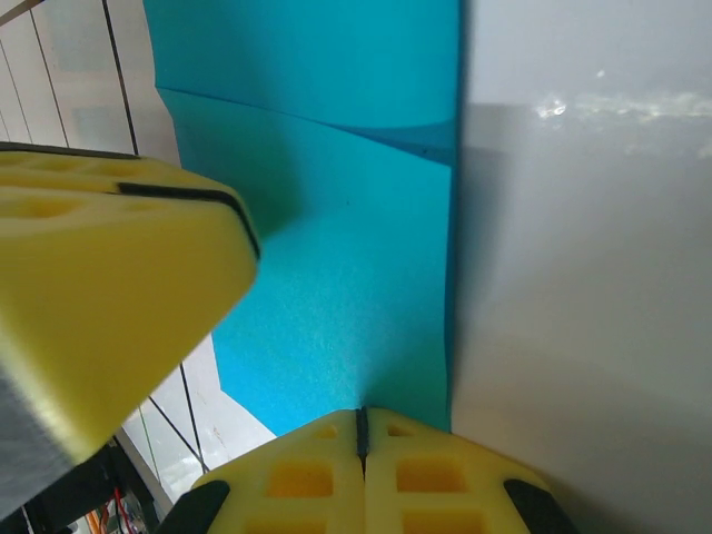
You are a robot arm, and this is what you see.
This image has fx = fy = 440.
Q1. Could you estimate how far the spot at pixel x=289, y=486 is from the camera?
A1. Around 0.072m

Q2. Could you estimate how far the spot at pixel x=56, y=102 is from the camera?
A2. Around 0.212m

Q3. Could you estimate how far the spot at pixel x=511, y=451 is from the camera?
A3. Around 0.069m

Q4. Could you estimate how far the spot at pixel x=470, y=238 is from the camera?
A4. Around 0.063m

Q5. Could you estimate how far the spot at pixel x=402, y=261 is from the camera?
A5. Around 0.073m

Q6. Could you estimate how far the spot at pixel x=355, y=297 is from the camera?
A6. Around 0.085m

